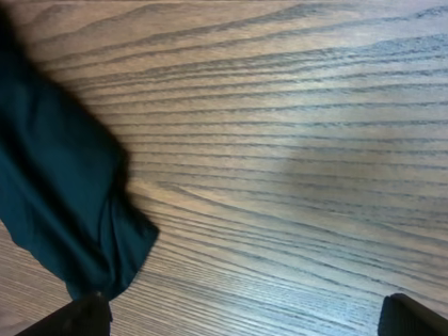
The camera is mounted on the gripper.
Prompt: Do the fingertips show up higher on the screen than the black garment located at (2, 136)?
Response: No.

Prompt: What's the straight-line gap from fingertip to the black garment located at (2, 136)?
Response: 9.5 inches.

